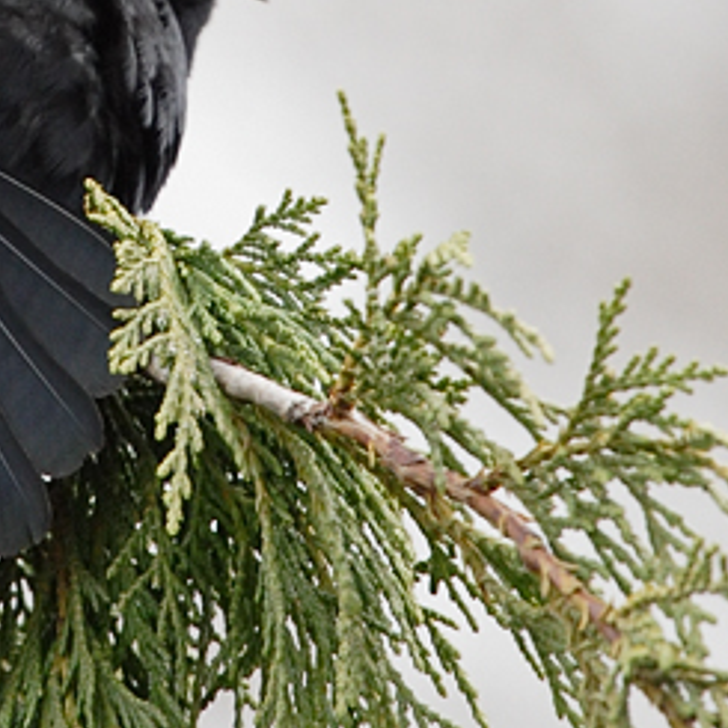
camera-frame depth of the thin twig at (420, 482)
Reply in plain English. The thin twig at (420, 482) sits 433 mm from the camera.
